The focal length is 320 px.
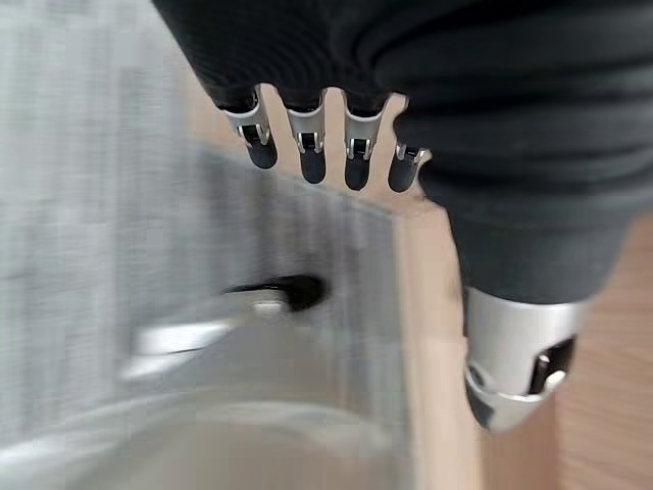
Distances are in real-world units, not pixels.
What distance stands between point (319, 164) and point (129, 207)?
45.5 cm

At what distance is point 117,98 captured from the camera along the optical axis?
1.695 feet

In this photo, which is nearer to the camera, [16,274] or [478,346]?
[478,346]

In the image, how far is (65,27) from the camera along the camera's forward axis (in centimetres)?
50.1

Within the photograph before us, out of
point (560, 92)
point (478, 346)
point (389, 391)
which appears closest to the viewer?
point (560, 92)

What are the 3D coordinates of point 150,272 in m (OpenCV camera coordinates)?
(-0.291, 0.016, 0.506)

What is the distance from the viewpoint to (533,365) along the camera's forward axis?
2.62 inches

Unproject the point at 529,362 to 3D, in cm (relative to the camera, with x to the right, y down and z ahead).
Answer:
(4.0, 2.1, 6.6)

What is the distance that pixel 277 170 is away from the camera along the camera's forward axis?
0.588 meters

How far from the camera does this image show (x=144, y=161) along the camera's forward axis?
520mm

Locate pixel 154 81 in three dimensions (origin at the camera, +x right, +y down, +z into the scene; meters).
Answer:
(-0.302, -0.302, 0.537)

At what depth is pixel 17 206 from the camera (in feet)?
1.503

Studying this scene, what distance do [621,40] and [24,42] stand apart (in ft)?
2.434

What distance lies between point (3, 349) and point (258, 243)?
14.99 inches

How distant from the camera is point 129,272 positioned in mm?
496

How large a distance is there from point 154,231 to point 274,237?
0.192m

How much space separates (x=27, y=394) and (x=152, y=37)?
0.586 meters

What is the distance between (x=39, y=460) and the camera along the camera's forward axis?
19.8 centimetres

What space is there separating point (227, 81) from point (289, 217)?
1.688 feet

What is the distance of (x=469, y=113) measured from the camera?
0.166ft

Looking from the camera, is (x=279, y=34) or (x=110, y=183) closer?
(x=279, y=34)

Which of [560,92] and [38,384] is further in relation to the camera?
[38,384]

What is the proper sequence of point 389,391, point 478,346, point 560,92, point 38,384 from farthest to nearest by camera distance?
point 389,391, point 38,384, point 478,346, point 560,92
